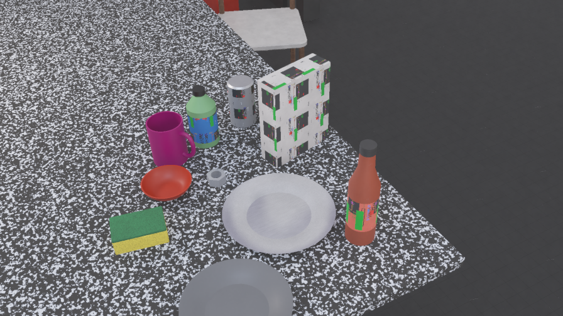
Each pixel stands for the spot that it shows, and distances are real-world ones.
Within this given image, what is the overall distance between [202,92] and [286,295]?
20.65 inches

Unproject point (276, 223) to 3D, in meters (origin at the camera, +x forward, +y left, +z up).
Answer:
(1.128, 0.010, -0.135)

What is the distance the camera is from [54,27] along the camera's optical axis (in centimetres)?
186.9

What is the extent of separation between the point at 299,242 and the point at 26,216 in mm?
588

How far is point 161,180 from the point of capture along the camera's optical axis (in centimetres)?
123.6

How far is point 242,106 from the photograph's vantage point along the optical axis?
53.01 inches

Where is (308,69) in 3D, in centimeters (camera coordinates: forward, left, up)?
(119.2, -5.9, 19.2)

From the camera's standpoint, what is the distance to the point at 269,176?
1.22m

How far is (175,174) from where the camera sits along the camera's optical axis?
4.070 feet

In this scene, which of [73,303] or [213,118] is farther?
[213,118]

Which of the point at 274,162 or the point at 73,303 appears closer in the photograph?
the point at 73,303

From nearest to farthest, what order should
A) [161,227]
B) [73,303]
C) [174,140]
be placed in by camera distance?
1. [73,303]
2. [161,227]
3. [174,140]

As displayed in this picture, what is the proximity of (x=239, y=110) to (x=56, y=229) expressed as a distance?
0.50 meters

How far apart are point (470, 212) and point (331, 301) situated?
1588 mm

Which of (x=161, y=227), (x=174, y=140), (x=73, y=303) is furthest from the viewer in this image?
(x=174, y=140)

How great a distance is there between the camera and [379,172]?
260.9 centimetres

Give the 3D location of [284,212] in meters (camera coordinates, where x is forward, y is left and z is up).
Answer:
(1.151, -0.006, -0.115)

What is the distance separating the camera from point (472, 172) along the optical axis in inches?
101.96

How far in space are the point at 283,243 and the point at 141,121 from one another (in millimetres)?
573

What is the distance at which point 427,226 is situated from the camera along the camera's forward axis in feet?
3.66

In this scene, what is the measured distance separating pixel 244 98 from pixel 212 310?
1.812ft

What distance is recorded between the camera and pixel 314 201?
116.8 cm

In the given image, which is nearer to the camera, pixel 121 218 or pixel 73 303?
pixel 73 303
